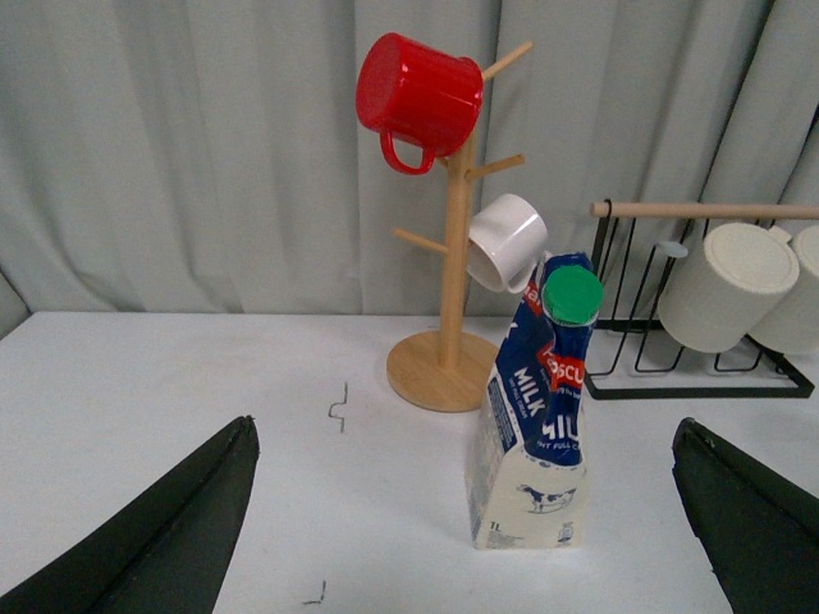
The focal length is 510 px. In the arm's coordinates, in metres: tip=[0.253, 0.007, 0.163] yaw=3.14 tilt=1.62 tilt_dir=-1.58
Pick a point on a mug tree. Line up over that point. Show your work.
Mug tree: pixel (453, 280)
Spot straight below the gripper: below the picture
Error right in the picture ≈ 0.037 m
Error up in the picture ≈ 0.346 m
Picture right, in the arm's axes = (cos(yaw), sin(yaw)) = (cos(3.14), sin(3.14)) = (-1.000, 0.002)
Picture up, in the arm's axes = (-sin(yaw), cos(yaw)) = (-0.002, -1.000)
Move = error right × picture right + error up × picture up = 0.037 × (-1.000, 0.002) + 0.346 × (-0.002, -1.000) = (-0.038, -0.346) m
Goal = tip + move = (0.253, 0.007) + (-0.038, -0.346) = (0.215, -0.339) m
Length of the move = √((-0.038)² + (-0.346)²) = 0.348 m
Lined up before moving (within 0.02 m)? 0.348 ≥ 0.02, so no
